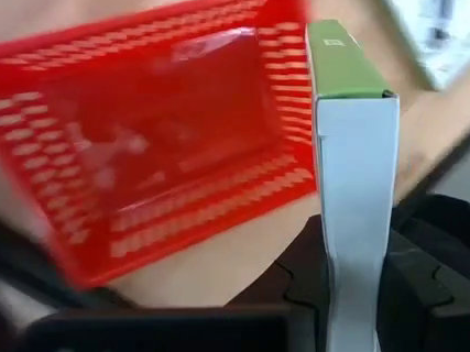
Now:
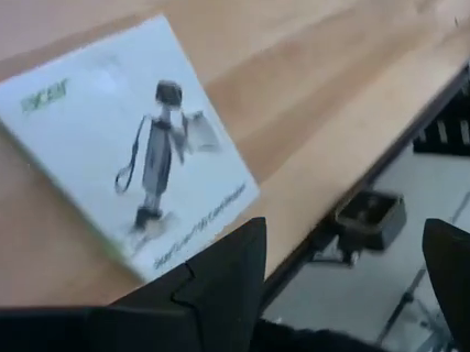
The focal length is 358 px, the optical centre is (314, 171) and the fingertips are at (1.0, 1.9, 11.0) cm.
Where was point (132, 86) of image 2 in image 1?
out of view
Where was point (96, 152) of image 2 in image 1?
out of view
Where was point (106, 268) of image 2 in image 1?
[411, 72]
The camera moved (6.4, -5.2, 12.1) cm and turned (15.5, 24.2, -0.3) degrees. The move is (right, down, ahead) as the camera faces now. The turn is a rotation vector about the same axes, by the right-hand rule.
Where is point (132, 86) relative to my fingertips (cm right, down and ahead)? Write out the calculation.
Match in image 1: out of view, so can't triangulate
Depth by eye ≈ 19.3 cm
Right of the camera = (x - centre x) * depth / focal length = (132 - 314) * 19.3 / 358 = -9.8 cm
Down from the camera = (y - centre y) * depth / focal length = (86 - 171) * 19.3 / 358 = -4.6 cm
Offset = (right, down, depth) - fingertips = (-9.8, -4.6, 19.3) - (1.0, 1.9, 11.0) = (-10.8, -6.5, 8.3) cm
Would closing now pinch that exact spot? no
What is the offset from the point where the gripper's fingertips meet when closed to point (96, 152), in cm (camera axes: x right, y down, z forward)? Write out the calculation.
Match in image 1: out of view, so can't triangulate
Depth by eye ≈ 18.2 cm
Right of the camera = (x - centre x) * depth / focal length = (96 - 314) * 18.2 / 358 = -11.1 cm
Down from the camera = (y - centre y) * depth / focal length = (152 - 171) * 18.2 / 358 = -1.0 cm
Offset = (right, down, depth) - fingertips = (-11.1, -1.0, 18.2) - (1.0, 1.9, 11.0) = (-12.1, -2.9, 7.2) cm
Would closing now pinch that exact spot? no
